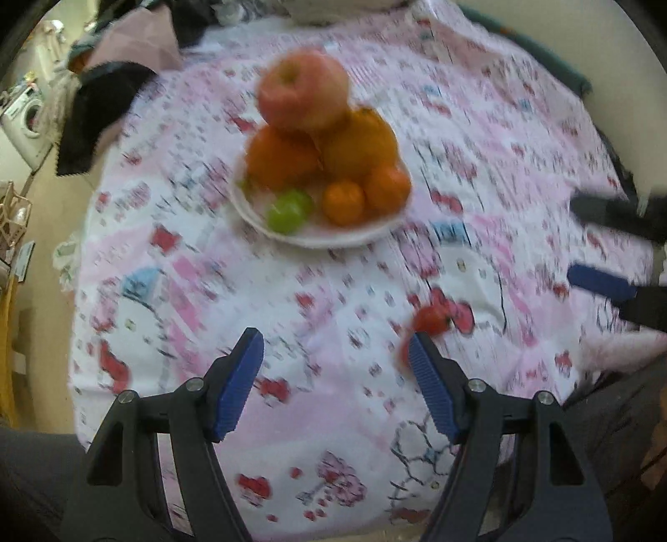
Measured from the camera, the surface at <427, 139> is 0.335 metres away.
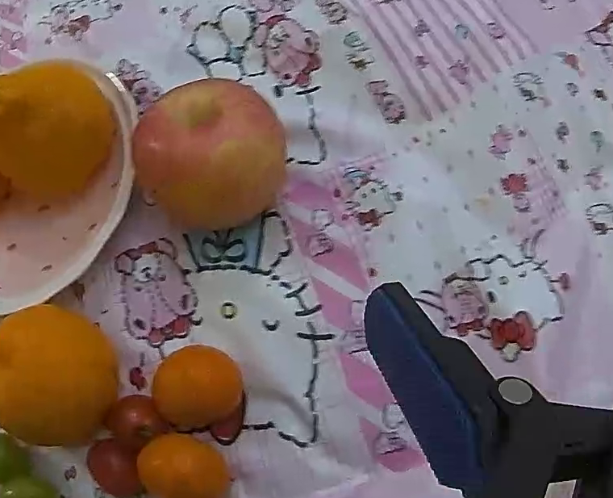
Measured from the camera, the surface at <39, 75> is 0.248 metres away.
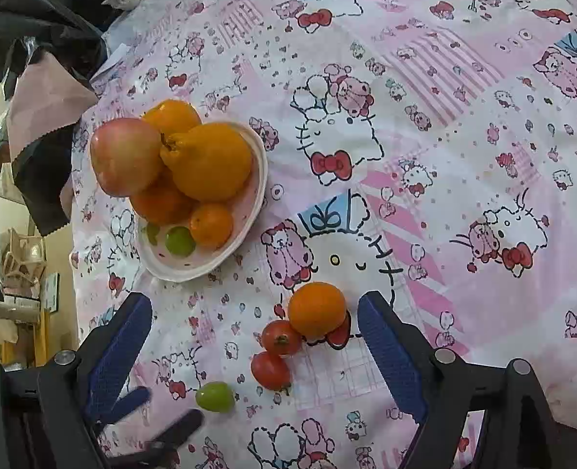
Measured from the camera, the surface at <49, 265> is 1.587 metres away.
